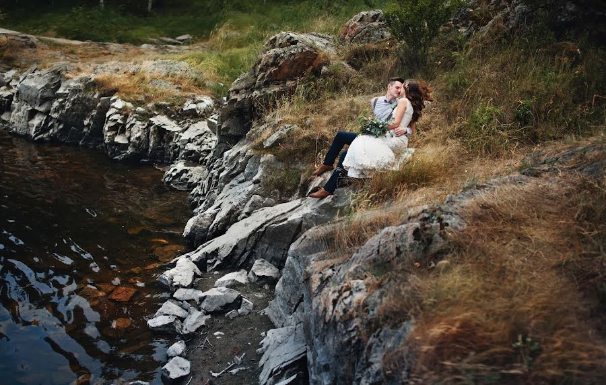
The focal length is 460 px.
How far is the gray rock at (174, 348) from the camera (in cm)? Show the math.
Endpoints: (166, 352), (186, 346)
True size ≈ 28.3 cm
Size in the image = √((186 − 166)² + (352 − 346)²) = 21 px
Depth = focal length × true size / size in the image = 460 × 28.3 / 21 = 619.9 cm
